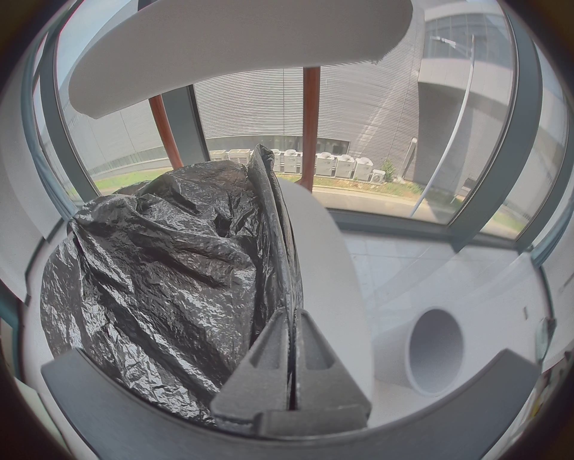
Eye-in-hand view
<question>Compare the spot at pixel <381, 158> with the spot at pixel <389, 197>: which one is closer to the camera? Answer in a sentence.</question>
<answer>The spot at pixel <381, 158> sits closer.</answer>
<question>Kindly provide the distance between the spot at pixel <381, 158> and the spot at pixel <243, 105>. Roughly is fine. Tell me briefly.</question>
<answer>approx 58 cm</answer>
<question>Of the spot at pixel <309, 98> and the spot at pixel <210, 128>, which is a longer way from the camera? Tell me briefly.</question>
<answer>the spot at pixel <210, 128></answer>
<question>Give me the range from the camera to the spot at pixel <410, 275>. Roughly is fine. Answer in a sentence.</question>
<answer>The camera is 58 cm from the spot at pixel <410, 275>.</answer>
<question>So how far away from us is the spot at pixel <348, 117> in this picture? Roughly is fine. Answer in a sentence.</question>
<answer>That's 45 cm.</answer>
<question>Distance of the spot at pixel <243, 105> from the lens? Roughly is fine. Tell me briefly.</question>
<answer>Roughly 47 cm from the viewpoint.</answer>
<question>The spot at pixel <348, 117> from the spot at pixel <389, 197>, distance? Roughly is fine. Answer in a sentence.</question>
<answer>They're about 42 cm apart.</answer>
